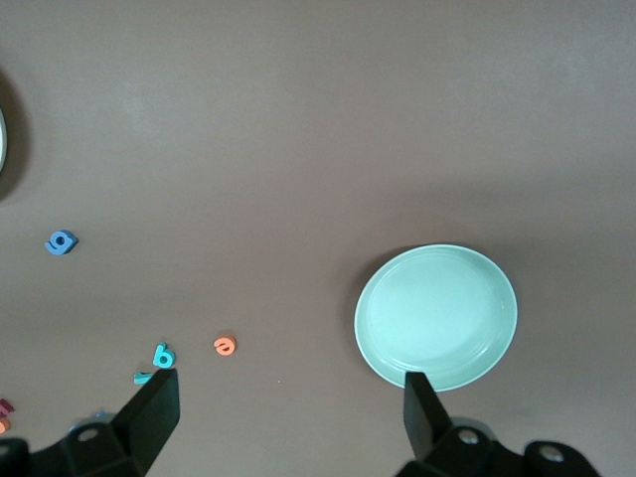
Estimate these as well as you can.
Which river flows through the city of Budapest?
The Danube flows through Budapest.
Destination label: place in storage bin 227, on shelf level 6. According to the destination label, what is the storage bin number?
The storage bin number is 227.
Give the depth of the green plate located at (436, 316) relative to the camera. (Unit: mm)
489
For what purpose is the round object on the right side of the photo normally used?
Serving or holding food
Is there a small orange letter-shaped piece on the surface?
Yes, a small orange letter-shaped piece lies on the surface.
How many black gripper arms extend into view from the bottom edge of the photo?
Two black arms
